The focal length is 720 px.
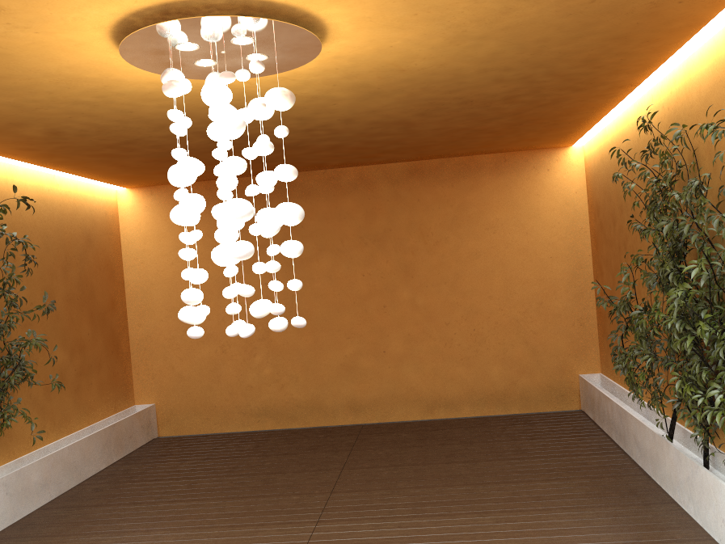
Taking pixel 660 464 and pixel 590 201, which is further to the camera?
pixel 590 201

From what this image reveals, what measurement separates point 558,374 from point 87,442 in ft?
16.6

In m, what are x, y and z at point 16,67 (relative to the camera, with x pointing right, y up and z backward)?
(-1.85, 1.09, -3.89)

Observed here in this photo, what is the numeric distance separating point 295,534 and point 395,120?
10.9 feet

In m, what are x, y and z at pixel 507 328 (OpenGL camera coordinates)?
(1.66, -0.65, -8.20)

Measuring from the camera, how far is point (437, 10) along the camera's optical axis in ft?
11.5

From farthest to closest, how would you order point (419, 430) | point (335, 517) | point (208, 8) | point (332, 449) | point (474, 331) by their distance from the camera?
point (474, 331) > point (419, 430) > point (332, 449) > point (335, 517) > point (208, 8)

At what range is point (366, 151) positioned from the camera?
291 inches

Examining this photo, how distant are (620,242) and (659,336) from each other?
2053 millimetres

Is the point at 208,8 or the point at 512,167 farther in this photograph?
the point at 512,167

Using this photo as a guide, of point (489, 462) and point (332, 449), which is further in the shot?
point (332, 449)

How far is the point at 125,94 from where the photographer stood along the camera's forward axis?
4583mm

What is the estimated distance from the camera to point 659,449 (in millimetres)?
5185

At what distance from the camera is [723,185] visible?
13.1ft

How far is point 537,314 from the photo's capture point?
26.8 feet

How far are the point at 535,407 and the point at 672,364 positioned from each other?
351 cm

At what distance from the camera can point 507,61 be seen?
4476 mm

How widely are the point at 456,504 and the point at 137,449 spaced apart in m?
4.22

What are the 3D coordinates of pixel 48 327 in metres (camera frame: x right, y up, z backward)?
(-3.00, -0.54, -6.93)

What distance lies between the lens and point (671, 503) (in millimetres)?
4843

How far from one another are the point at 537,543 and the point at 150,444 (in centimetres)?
517

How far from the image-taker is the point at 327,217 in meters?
8.40

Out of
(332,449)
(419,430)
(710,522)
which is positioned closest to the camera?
(710,522)
